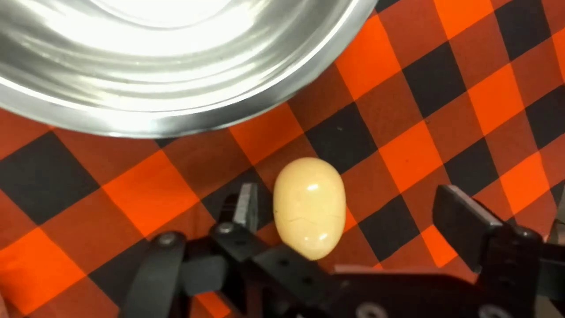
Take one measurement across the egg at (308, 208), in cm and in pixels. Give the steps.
Actual span ~ 4.2 cm
Edges: (273, 208), (346, 208)
Apparent span = 346 - 273 = 73 px
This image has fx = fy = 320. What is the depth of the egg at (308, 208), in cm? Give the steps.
Depth = focal length * actual span / apparent span = 320 * 4.2 / 73 = 18.4 cm
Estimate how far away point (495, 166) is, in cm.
25.9
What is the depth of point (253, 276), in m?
0.094
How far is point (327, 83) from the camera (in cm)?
21.0
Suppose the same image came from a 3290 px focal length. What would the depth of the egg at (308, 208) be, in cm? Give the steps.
Depth = focal length * actual span / apparent span = 3290 * 4.2 / 73 = 189.3 cm
